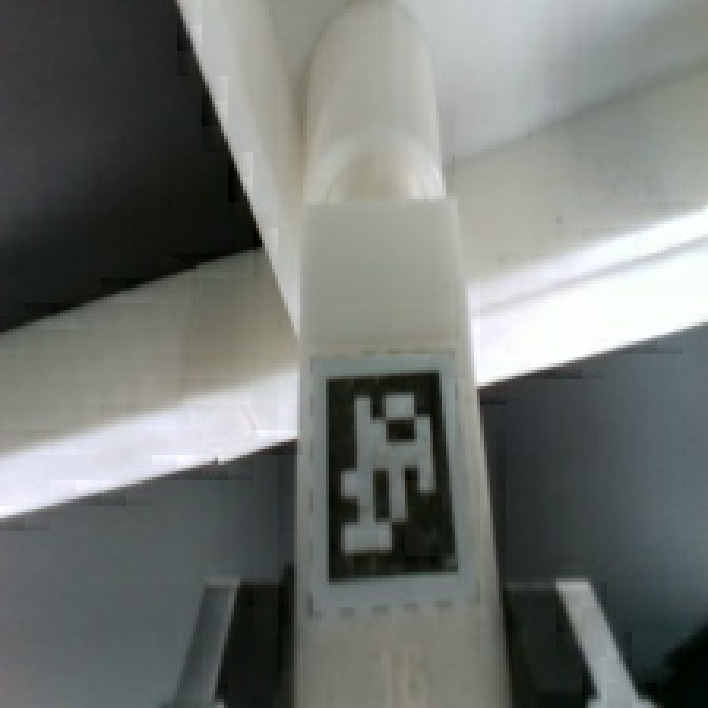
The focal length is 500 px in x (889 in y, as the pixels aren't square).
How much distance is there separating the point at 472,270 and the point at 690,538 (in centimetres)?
22.6

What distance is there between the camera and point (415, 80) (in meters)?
0.111

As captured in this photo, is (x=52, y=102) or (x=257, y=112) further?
(x=52, y=102)

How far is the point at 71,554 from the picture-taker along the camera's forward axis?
0.853 feet

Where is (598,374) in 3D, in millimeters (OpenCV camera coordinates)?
(95, 6, 199)

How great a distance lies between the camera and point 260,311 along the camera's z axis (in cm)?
15.1

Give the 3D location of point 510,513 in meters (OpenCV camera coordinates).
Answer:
(0.077, 0.047, 0.254)

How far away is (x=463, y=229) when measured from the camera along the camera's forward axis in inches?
5.25

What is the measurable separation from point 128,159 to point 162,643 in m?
0.240

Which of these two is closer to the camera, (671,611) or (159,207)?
(159,207)

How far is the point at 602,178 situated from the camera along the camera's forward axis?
12.8 centimetres

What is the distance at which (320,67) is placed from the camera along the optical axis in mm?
116

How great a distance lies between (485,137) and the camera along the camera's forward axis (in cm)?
13.8

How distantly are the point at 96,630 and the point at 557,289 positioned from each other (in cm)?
30.1

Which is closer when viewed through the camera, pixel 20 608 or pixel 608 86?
pixel 608 86

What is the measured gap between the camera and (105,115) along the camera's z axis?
0.133 meters

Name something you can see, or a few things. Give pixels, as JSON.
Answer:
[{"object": "leg", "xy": [393, 412]}]

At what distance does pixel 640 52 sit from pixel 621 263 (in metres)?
0.031
